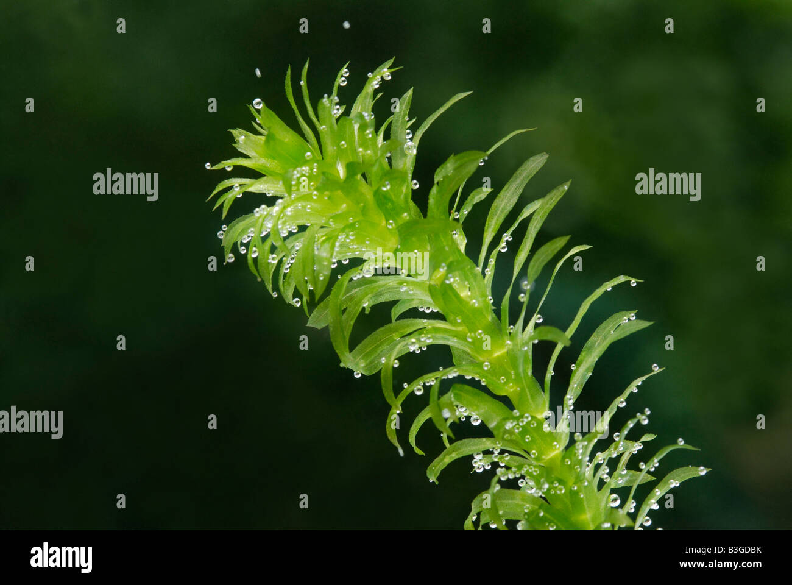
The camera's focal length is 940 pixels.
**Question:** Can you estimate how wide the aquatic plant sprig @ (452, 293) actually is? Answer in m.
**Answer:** 0.025

